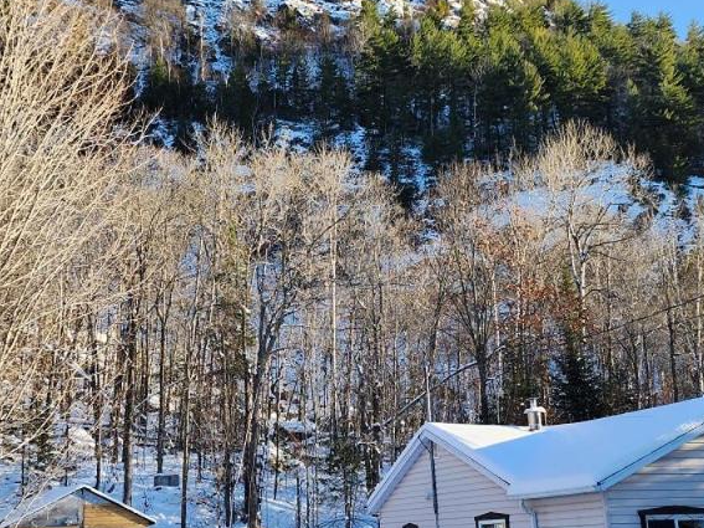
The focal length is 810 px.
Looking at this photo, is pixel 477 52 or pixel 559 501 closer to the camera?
pixel 559 501

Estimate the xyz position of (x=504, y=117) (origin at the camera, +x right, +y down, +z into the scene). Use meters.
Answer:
(11.10, -10.75, 60.58)

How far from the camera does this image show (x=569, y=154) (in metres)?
34.0

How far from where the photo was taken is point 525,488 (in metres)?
13.2

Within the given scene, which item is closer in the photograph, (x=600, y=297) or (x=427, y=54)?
(x=600, y=297)

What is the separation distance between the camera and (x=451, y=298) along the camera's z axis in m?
34.7

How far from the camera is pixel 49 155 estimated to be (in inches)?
365

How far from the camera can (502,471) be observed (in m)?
14.0

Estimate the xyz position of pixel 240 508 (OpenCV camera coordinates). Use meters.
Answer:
(-4.85, 10.50, 34.70)

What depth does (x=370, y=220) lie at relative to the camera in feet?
138

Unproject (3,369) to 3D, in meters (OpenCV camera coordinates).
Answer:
(-3.86, 1.16, 8.77)

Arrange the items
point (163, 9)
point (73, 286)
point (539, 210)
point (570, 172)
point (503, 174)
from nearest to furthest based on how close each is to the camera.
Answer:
point (73, 286) < point (570, 172) < point (539, 210) < point (503, 174) < point (163, 9)

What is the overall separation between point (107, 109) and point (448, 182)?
113ft

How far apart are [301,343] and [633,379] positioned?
16.0 m

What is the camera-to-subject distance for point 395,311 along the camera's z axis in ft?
138

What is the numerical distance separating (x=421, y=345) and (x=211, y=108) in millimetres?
29990

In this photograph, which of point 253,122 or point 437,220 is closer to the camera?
point 437,220

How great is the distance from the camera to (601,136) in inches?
1892

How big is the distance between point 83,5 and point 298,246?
2269cm

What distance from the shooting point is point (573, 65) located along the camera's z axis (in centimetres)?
6213

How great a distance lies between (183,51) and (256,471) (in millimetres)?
50217

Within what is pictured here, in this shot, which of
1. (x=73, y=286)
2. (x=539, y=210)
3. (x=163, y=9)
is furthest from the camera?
(x=163, y=9)

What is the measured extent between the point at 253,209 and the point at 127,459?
35.8ft
